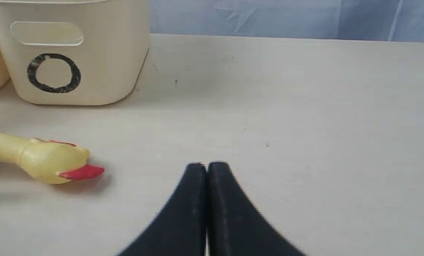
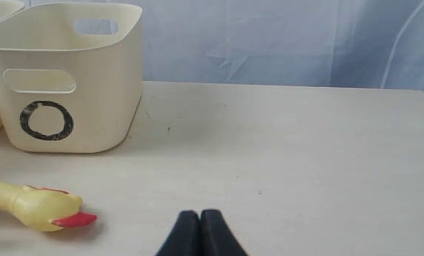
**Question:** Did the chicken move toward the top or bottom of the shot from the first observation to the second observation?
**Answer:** Bottom

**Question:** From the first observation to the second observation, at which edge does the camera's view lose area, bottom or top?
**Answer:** Bottom

